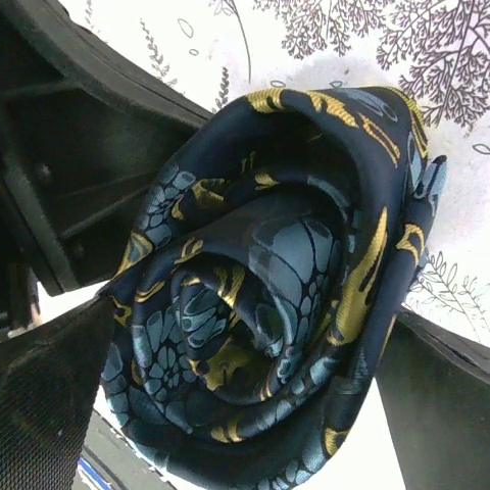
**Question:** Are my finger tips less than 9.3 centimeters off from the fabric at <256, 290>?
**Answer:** Yes

